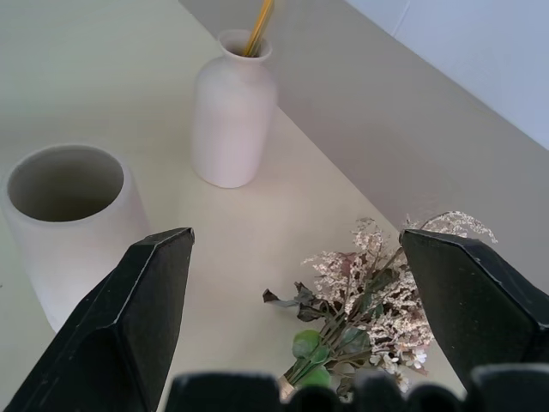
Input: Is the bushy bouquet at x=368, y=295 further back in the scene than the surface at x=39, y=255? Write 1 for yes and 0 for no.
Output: 1
